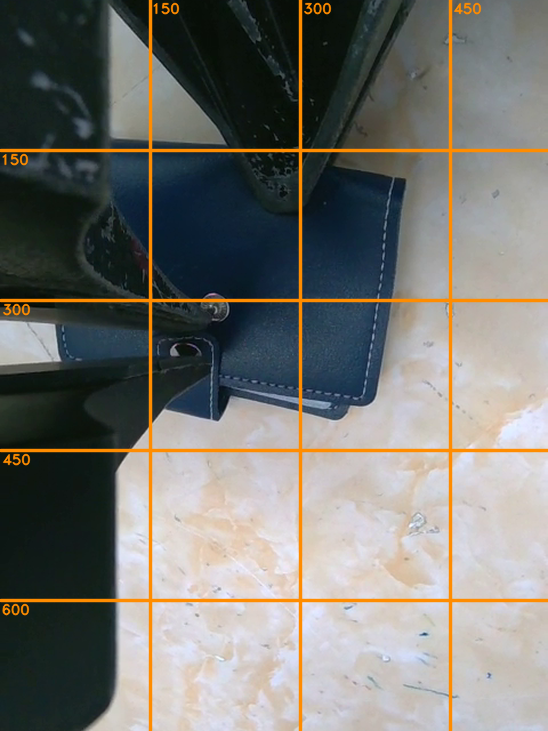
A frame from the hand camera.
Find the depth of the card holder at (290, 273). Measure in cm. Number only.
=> 14.1
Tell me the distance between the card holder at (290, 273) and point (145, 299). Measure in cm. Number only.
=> 5.8
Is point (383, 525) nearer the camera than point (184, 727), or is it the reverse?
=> point (383, 525)
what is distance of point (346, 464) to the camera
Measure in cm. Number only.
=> 18.5
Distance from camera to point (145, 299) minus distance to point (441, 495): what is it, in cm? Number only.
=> -8.9
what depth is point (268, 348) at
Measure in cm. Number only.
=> 15.1
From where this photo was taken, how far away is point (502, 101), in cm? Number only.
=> 12.5
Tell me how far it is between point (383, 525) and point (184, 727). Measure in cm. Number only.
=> 20.4
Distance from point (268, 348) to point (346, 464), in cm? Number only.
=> 6.1
